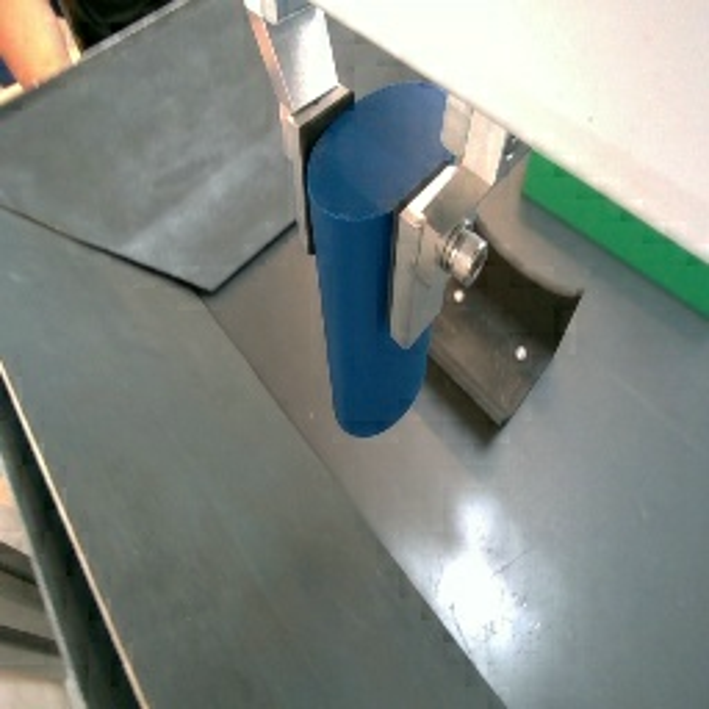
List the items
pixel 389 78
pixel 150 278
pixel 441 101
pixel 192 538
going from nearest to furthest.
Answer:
1. pixel 441 101
2. pixel 192 538
3. pixel 150 278
4. pixel 389 78

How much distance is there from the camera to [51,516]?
226 millimetres

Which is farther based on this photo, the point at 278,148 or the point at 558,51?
the point at 278,148

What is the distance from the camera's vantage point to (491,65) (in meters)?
0.069

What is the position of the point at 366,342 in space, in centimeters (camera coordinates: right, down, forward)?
(0.7, -0.3, 14.5)

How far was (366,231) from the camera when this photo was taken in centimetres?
11.3

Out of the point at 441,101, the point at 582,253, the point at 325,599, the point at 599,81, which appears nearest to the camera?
the point at 599,81

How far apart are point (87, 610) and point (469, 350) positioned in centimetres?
34.3

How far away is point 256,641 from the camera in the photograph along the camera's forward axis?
23.6cm

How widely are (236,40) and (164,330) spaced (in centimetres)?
27.1

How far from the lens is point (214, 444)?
324mm

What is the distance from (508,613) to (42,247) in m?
0.457

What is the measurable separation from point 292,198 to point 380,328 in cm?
40.1

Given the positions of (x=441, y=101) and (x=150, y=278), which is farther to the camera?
(x=150, y=278)

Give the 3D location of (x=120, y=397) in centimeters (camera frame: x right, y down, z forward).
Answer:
(-16.1, 2.3, 30.6)

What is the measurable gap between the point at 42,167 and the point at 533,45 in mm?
477

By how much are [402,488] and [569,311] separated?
0.189 m

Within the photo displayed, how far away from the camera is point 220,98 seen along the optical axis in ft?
1.570

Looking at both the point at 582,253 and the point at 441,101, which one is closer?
the point at 441,101

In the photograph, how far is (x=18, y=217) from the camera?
0.396 m

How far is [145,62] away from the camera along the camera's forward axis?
1.463 feet

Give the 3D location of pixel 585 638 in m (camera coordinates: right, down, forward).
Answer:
(0.180, 0.161, 0.322)

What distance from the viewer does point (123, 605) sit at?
211 millimetres
